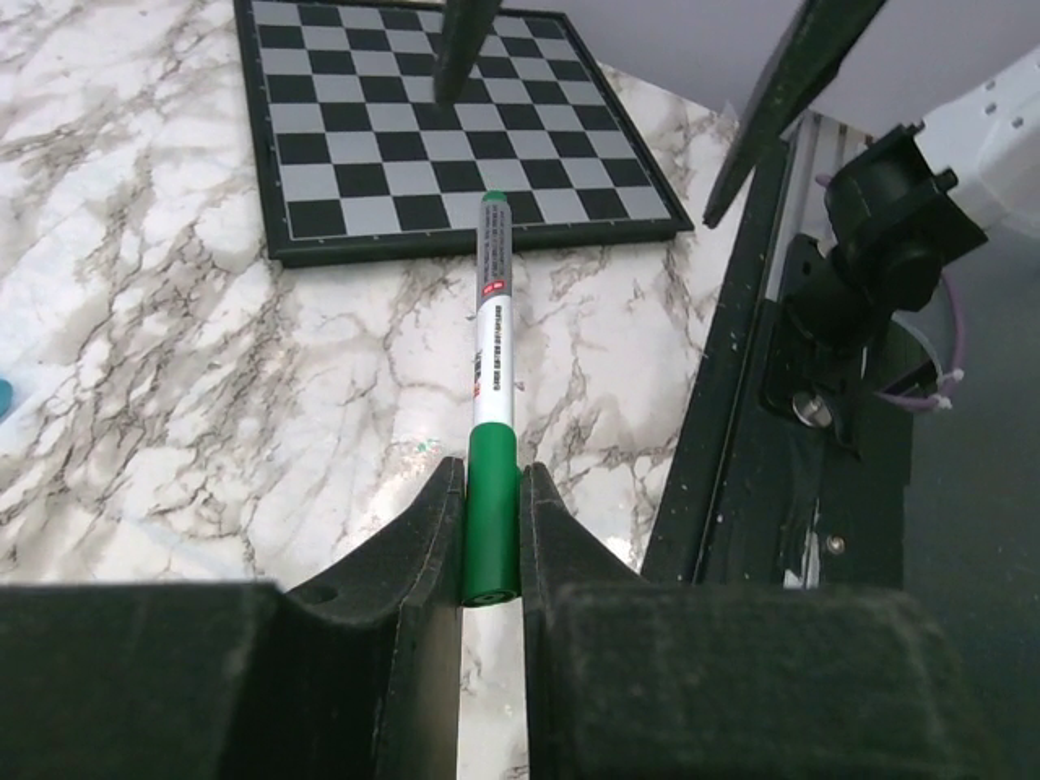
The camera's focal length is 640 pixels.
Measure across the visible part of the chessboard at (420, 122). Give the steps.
True size ≈ 31.3 cm
Opposite edges: (253, 134), (621, 108)
Size in the image = √((621 − 253)² + (134 − 108)²) = 369 px
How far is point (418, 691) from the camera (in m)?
0.071
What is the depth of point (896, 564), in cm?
39.4
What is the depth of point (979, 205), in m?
0.354
